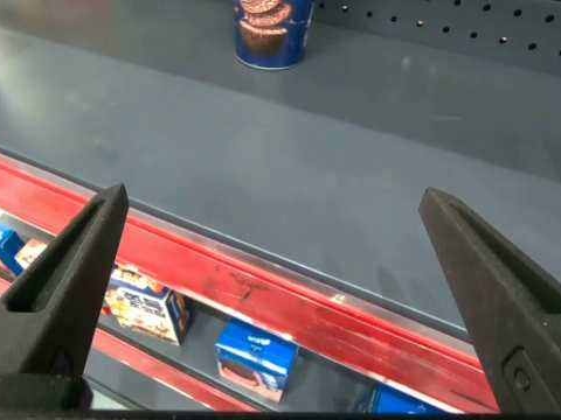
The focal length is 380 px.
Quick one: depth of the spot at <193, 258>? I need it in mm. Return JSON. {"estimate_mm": 239}
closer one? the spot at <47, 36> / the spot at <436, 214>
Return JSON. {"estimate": "spot at <436, 214>"}
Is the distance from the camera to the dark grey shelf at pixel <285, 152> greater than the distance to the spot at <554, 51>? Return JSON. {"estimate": false}
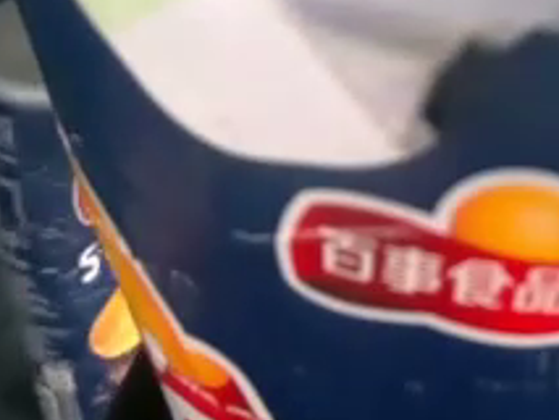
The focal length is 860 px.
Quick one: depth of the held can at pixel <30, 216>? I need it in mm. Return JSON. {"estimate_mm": 303}
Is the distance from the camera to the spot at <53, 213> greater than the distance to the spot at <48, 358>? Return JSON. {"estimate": false}
